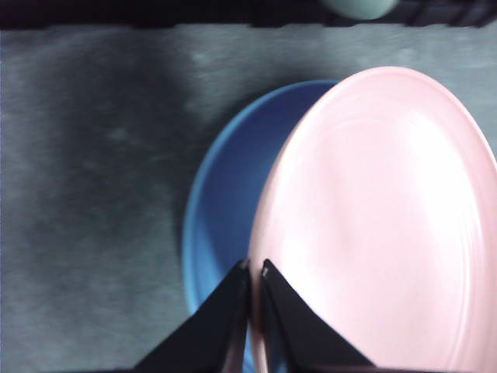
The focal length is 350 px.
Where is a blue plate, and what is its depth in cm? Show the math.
Pixel: (235, 167)
Edges: (185, 285), (288, 85)
Size in the image = sqrt((288 - 185)^2 + (285 - 85)^2) = 225 px
Physical size ≈ 12.8 cm
Distance from the camera = focal length * physical size / size in the image = 350 * 12.8 / 225 = 19.9 cm
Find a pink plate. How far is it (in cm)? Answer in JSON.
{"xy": [377, 215], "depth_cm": 19.6}
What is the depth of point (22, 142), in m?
0.17
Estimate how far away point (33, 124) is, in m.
0.17
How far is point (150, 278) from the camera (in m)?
0.18
